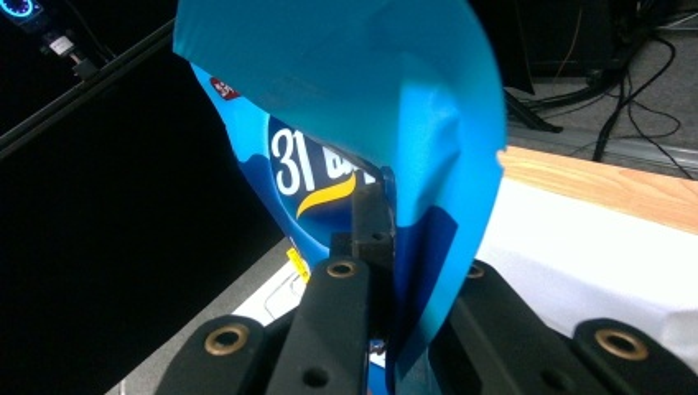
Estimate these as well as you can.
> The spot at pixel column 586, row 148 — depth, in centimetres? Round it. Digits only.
128
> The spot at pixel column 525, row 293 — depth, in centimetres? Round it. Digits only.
36
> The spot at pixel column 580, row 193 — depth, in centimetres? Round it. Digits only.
43
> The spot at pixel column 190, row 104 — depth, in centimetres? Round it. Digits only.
105
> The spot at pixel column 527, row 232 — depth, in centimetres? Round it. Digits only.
41
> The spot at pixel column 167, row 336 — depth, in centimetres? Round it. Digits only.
124
